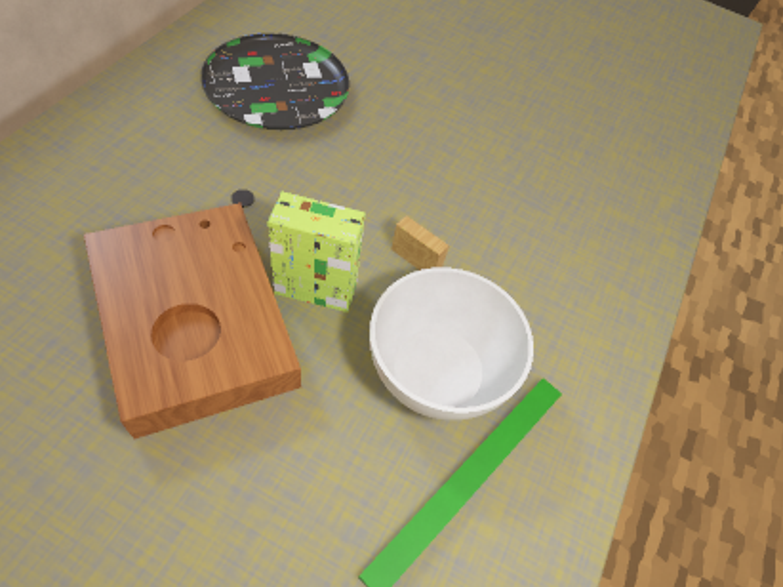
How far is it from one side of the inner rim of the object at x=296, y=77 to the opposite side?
17 cm
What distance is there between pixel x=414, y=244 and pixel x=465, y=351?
12 cm
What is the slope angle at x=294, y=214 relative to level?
0°
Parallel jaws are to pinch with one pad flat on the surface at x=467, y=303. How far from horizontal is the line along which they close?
22°
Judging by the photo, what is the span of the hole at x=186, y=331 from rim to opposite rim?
5 cm
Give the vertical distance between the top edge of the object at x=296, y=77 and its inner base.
1 cm
